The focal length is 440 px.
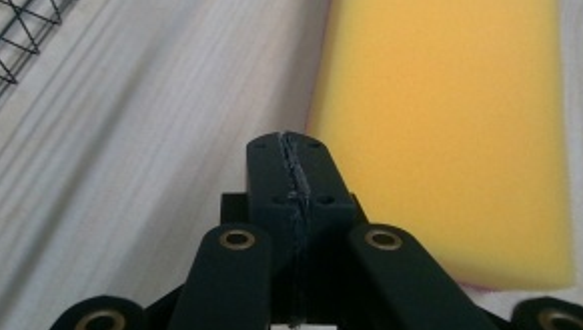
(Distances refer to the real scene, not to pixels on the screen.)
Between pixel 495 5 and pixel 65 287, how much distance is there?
0.511 feet

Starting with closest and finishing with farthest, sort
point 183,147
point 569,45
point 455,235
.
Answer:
1. point 455,235
2. point 183,147
3. point 569,45

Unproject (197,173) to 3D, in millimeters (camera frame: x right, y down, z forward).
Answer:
(-30, 3, 137)

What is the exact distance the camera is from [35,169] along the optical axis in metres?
0.127

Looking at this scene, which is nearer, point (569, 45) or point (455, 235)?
point (455, 235)

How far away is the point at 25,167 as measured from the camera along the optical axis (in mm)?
126

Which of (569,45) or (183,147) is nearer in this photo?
(183,147)

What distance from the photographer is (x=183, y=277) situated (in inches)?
5.03

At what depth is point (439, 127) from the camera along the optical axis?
12.4cm

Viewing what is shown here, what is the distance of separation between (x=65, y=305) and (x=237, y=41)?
102mm

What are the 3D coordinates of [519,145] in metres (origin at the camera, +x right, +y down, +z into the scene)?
(0.063, -0.006, 0.128)

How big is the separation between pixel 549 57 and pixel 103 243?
14.6 cm

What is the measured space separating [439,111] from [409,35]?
2.5 centimetres

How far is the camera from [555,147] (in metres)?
0.130

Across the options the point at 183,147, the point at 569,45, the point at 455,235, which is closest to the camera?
the point at 455,235

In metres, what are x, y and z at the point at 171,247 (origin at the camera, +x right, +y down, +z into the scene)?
(-0.036, 0.025, 0.129)

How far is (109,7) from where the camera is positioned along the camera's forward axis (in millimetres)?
147

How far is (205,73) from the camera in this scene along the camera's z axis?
0.147m

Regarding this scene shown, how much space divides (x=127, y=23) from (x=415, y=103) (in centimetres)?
10.1

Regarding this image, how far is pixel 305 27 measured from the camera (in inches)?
6.33

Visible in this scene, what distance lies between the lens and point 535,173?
126 mm

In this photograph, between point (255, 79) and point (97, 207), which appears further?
point (255, 79)
